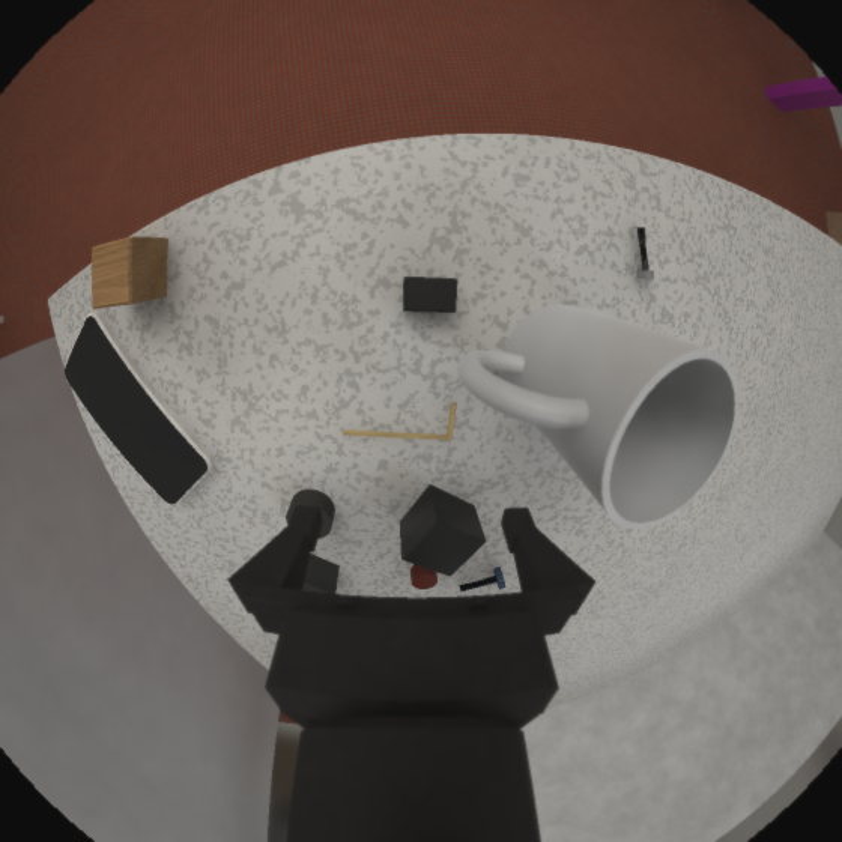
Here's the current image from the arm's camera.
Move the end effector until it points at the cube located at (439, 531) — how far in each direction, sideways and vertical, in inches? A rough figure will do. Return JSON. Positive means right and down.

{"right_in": 1, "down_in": 2}

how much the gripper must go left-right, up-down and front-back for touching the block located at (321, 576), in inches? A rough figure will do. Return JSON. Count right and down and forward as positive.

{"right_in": -3, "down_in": 4, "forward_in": 2}

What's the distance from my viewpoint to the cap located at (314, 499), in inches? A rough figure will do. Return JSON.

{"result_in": 8}

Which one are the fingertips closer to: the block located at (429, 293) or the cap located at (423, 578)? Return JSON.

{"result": "block"}

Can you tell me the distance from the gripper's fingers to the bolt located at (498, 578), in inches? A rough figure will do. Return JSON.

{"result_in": 6}

